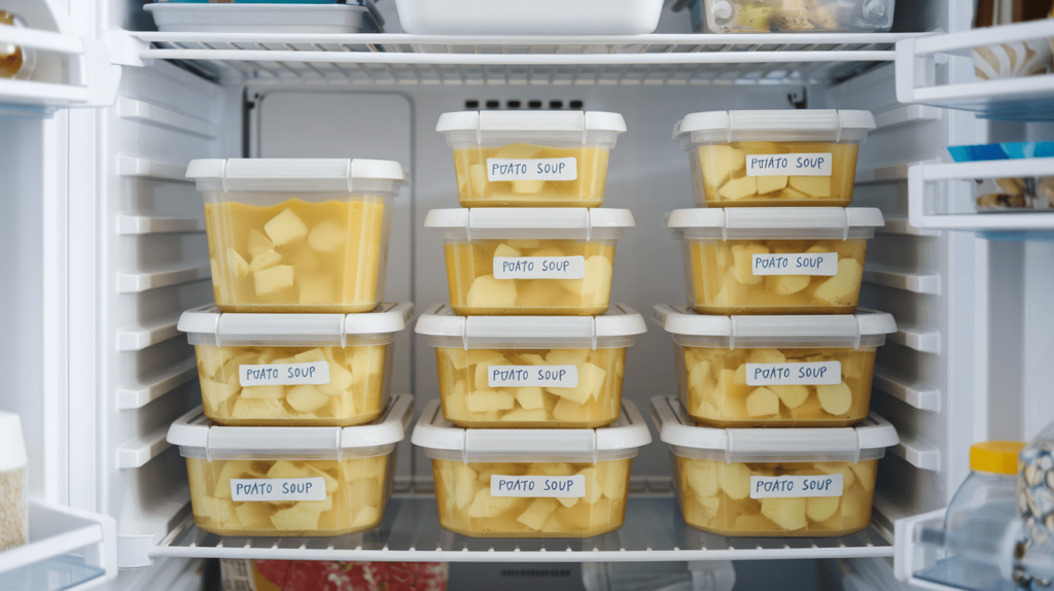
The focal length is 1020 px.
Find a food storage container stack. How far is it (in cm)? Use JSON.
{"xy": [295, 349], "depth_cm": 68.9}
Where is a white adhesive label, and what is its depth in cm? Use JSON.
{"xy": [538, 486], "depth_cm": 68.9}
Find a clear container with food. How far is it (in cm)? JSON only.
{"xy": [774, 474], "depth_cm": 69.7}
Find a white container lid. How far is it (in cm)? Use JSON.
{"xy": [770, 439], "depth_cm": 68.6}
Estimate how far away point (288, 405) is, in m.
0.689
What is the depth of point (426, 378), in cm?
84.9
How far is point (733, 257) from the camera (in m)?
0.691
